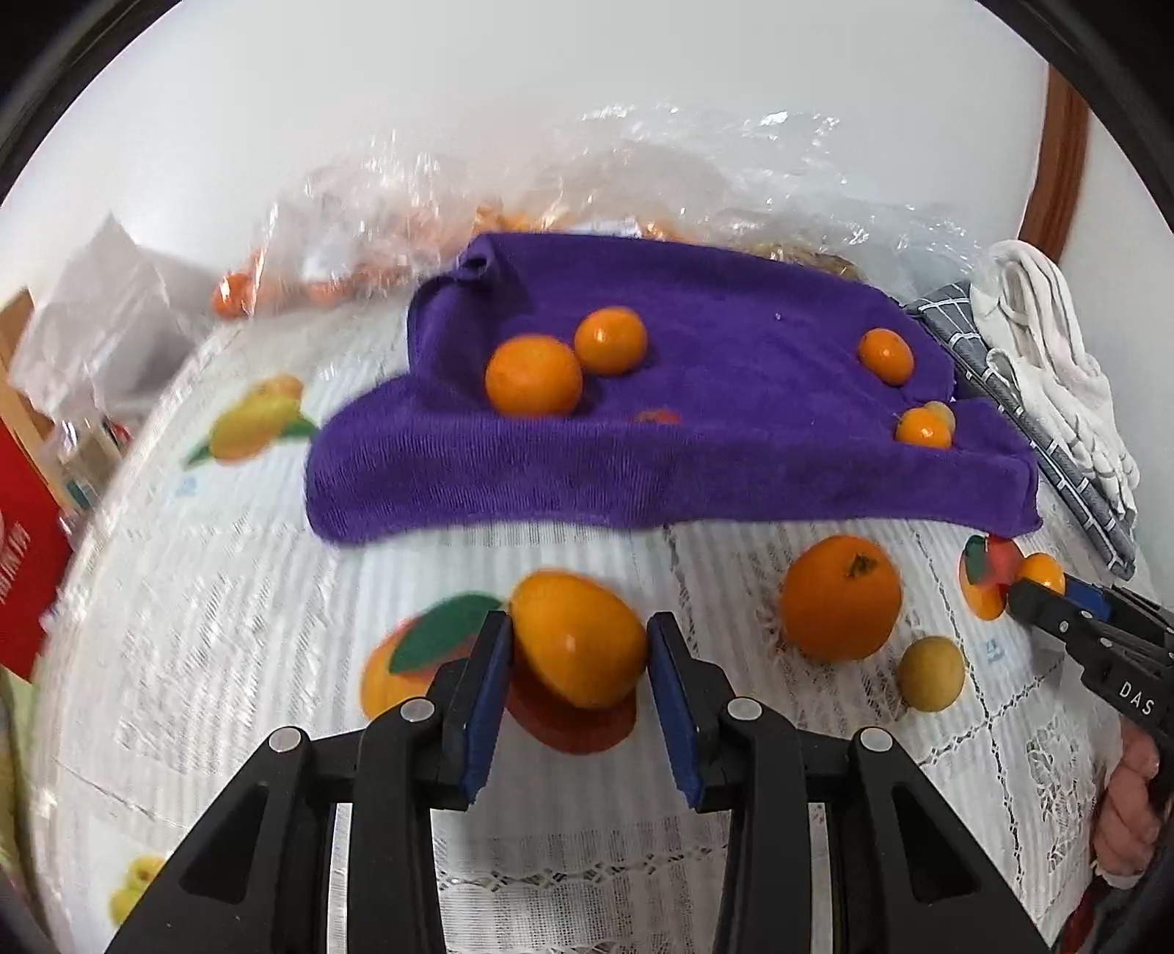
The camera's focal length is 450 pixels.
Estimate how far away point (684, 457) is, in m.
0.14
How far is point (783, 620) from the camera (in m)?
0.13
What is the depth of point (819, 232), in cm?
28.0
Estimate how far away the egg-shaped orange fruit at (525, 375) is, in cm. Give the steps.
Real size: about 3.8 cm
Edges: (485, 375), (582, 375)
Size in the image = 582 - 485 = 97 px
Depth = focal length * real size / size in the image = 450 * 3.8 / 97 = 17.6 cm
